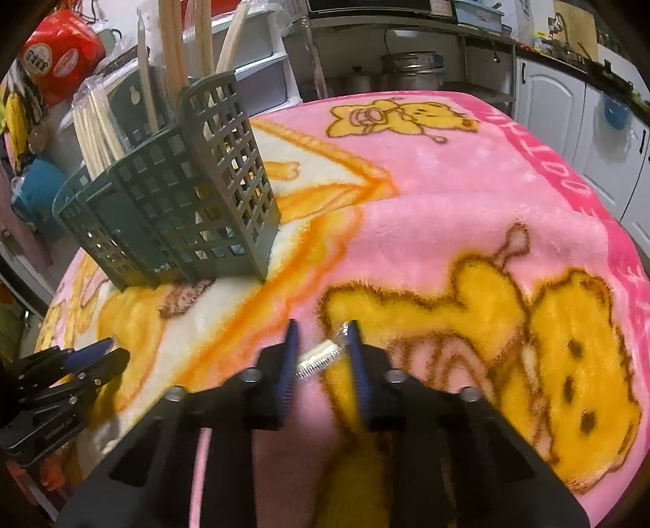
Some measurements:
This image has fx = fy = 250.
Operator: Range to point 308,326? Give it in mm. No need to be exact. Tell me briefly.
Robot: I'd estimate 129 mm.
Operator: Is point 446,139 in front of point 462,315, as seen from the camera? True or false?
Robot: False.
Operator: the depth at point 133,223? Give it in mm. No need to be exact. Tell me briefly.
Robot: Roughly 128 mm.
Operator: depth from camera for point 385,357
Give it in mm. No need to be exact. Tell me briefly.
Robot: Estimated at 93 mm.
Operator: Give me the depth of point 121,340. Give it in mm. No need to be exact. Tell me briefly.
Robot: Its depth is about 149 mm.
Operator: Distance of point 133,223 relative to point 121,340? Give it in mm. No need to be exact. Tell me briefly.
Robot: Looks like 101 mm.
